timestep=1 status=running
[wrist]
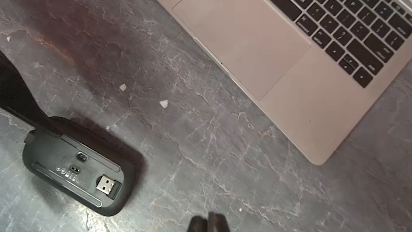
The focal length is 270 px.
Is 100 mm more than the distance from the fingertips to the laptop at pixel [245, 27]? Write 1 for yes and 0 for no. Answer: 0
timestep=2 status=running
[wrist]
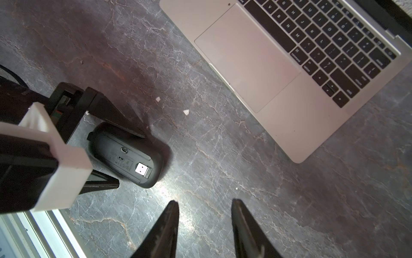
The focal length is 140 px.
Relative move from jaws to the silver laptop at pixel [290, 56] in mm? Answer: To land the fingertips on the silver laptop at pixel [290, 56], translate the gripper 122 mm right, 79 mm up and 165 mm forward.
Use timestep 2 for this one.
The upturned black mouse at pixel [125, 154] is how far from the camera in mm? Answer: The upturned black mouse at pixel [125, 154] has a depth from the camera of 194 mm.
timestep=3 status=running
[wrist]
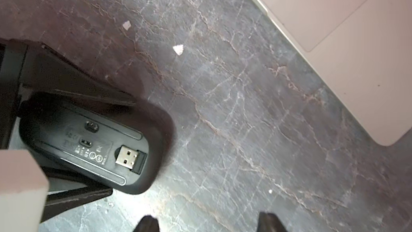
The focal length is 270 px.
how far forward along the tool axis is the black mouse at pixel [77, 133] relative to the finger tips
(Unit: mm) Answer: The approach depth from the fingertips to the black mouse at pixel [77, 133] is about 92 mm.
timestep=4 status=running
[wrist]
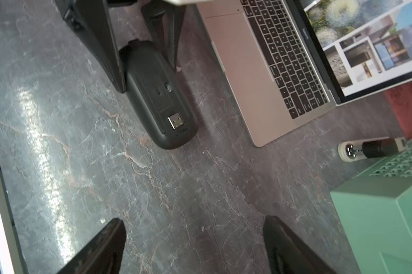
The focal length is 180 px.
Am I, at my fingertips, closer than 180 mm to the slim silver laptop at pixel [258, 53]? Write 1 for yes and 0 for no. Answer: 0
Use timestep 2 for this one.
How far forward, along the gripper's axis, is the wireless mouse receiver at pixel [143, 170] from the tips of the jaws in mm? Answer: In the gripper's forward direction, the gap from the tips to the wireless mouse receiver at pixel [143, 170] measures 84 mm.
